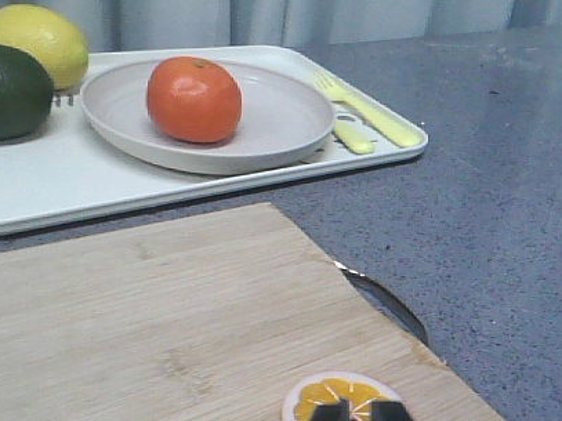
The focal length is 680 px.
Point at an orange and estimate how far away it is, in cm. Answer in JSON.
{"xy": [194, 98], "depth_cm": 49.6}
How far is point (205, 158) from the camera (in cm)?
47.1
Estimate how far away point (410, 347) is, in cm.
35.1
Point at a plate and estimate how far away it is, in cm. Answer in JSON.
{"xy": [289, 119], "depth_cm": 60.3}
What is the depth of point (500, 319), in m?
0.408
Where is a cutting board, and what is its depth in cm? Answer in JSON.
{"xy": [104, 376], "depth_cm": 30.7}
